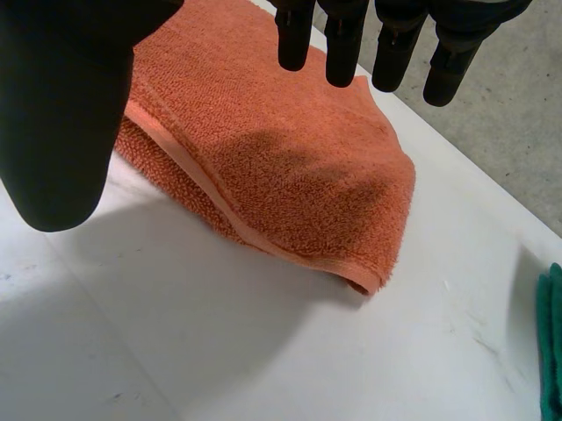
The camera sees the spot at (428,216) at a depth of 289mm.
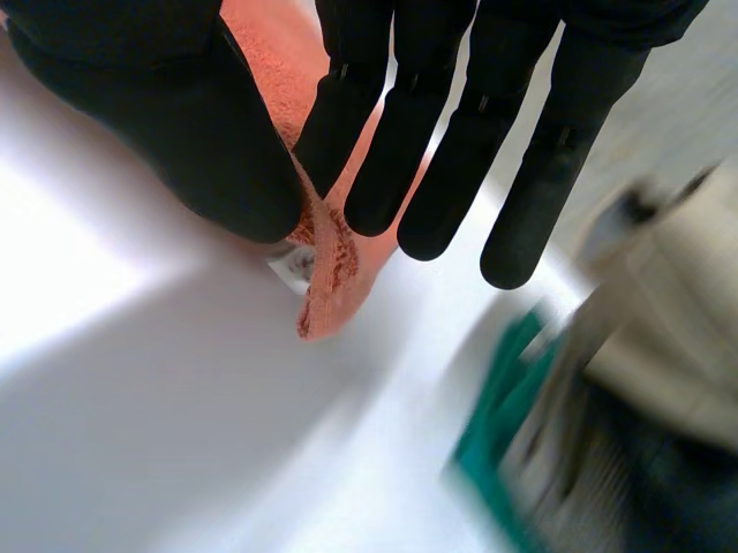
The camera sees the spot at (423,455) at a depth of 226mm.
